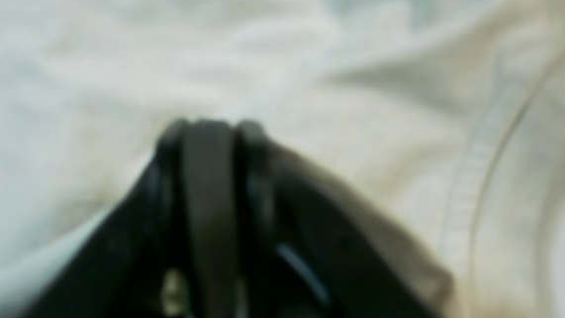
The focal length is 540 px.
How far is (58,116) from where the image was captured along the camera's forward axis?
0.223 m

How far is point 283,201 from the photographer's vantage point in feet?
0.312

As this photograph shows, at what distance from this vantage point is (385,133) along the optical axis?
0.198 meters

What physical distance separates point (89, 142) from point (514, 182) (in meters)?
0.158

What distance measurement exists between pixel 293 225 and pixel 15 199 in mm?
164

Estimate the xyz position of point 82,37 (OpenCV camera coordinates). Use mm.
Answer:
(-88, -53, 235)

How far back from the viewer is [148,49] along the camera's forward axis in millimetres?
227

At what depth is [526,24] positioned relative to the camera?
0.205 m

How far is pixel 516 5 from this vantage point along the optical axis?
0.683ft

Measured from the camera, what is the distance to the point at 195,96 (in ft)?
0.706

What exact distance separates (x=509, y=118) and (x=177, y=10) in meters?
0.136

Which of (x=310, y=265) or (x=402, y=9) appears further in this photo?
(x=402, y=9)

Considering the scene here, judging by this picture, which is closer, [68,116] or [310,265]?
[310,265]

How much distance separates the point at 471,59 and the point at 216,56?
0.095 meters

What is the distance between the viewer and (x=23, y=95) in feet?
0.753

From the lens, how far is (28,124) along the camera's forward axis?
224mm

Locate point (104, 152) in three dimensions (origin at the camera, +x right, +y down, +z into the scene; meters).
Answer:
(-0.072, -0.003, 0.214)

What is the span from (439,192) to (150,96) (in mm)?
116

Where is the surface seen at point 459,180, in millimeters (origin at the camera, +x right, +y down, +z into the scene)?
(58, 8, 188)

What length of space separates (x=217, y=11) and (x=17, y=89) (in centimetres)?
9.4
